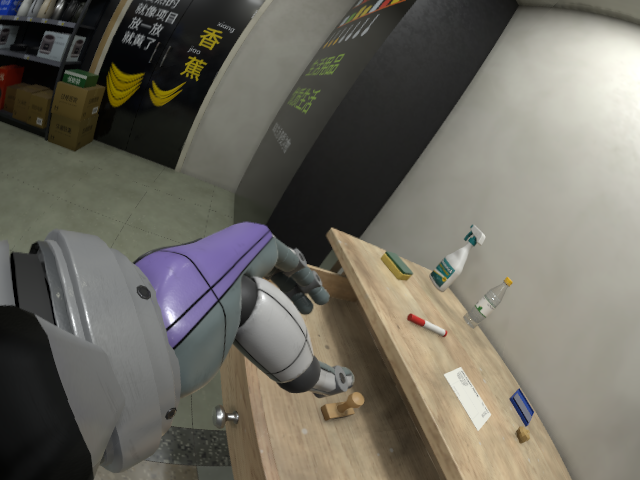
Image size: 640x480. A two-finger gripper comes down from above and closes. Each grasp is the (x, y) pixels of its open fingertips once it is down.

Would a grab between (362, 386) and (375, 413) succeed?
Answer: No

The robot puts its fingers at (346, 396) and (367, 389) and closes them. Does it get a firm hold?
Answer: No

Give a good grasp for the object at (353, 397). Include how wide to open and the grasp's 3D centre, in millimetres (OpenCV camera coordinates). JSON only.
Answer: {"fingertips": [[344, 393], [354, 416]], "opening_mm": 48, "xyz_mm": [53, 292, 373]}

